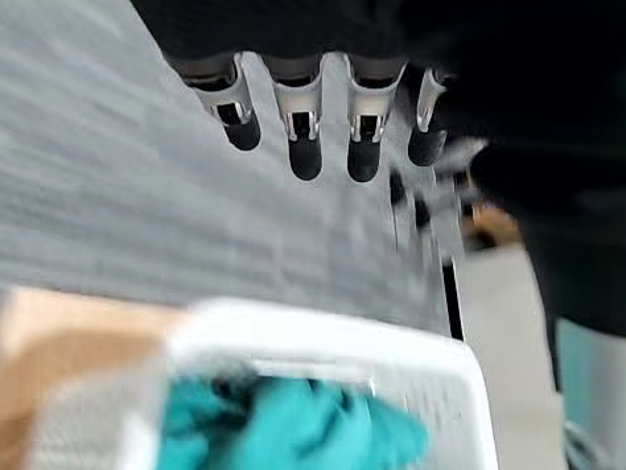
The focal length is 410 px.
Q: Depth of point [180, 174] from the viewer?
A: 80.2 cm
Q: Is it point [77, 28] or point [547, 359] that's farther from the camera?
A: Point [547, 359]
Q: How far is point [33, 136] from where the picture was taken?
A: 62.7 cm
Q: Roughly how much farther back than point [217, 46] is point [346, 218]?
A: 112.1 cm
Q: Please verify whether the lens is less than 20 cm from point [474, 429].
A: No
